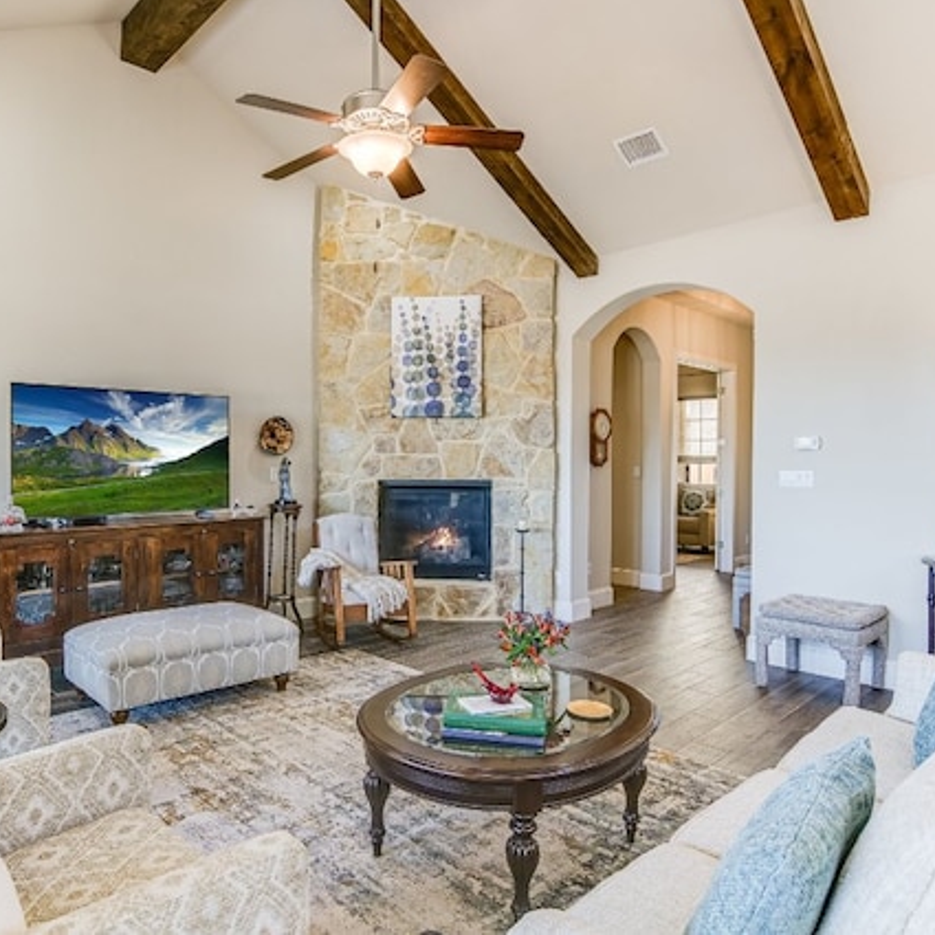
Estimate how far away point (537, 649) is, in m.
2.703
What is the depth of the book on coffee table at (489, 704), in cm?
245.7
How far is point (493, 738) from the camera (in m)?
2.287
